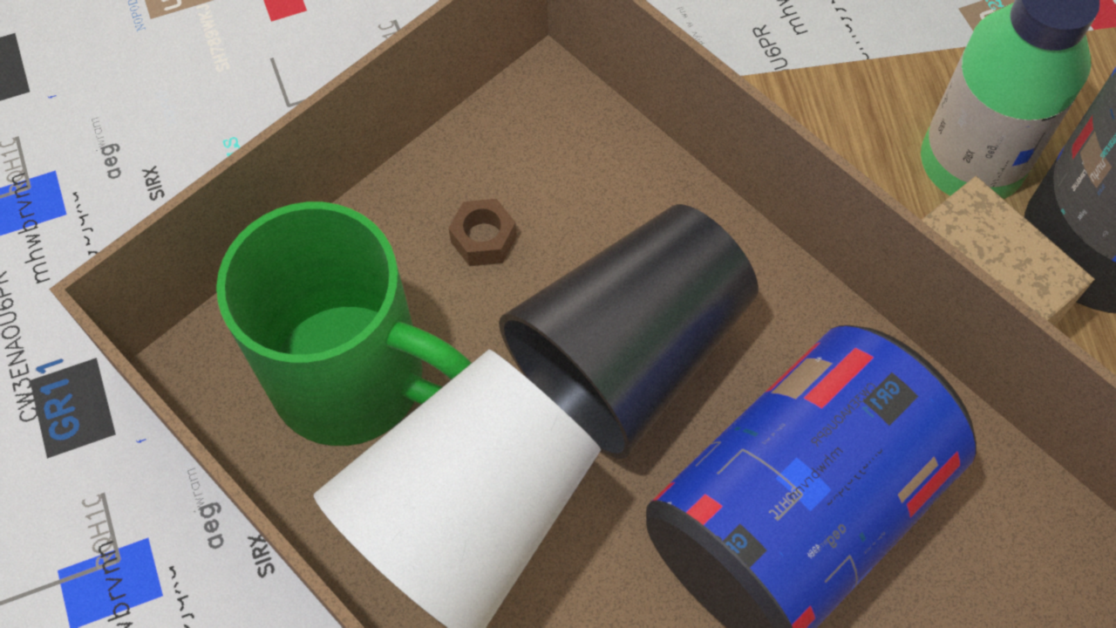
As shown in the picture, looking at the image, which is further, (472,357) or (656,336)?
(472,357)

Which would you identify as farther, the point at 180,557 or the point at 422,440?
the point at 180,557

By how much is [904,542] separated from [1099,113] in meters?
0.184

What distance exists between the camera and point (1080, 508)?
1.677ft

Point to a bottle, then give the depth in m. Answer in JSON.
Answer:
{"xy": [1009, 94], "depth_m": 0.506}

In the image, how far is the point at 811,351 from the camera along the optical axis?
0.485 m

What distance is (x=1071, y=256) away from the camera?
1.753ft

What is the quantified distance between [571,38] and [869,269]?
0.594 feet

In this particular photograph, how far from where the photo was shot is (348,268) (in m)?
0.514

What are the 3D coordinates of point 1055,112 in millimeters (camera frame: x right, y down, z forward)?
(203, -82, 513)

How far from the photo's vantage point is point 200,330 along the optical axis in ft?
1.797

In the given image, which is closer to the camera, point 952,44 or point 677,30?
point 677,30

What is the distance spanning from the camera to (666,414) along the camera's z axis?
0.529m

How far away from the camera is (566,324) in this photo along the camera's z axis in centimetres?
46.8

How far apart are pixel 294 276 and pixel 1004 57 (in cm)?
29.8

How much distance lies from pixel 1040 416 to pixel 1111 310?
0.077m

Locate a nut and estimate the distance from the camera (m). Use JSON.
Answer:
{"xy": [478, 216], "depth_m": 0.563}

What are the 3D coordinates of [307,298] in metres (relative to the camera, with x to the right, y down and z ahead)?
(-0.106, -0.006, 0.531)

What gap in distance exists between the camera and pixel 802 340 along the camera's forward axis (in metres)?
0.544
